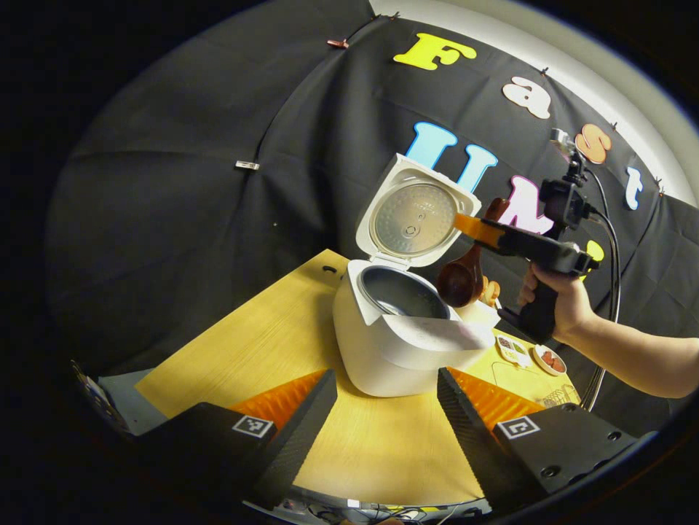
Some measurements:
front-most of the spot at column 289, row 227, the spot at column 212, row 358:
the spot at column 212, row 358
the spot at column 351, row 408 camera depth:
31.3cm
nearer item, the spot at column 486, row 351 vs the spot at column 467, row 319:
the spot at column 486, row 351
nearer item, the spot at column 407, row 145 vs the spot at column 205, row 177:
the spot at column 205, row 177
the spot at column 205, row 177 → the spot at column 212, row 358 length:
60.3cm
